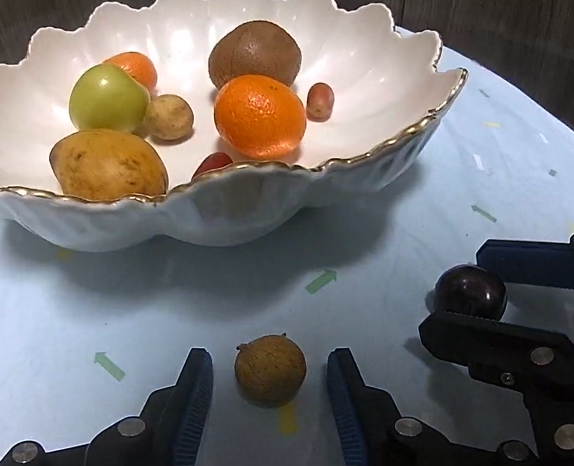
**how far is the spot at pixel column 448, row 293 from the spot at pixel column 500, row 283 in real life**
2.2 centimetres

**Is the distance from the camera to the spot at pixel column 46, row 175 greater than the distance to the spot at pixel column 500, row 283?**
yes

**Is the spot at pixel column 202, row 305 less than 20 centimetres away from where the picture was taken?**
yes

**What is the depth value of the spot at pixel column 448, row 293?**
12.7 centimetres

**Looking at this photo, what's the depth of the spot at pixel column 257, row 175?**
8.7 centimetres

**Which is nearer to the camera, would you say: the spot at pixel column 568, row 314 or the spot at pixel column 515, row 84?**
the spot at pixel column 568, row 314

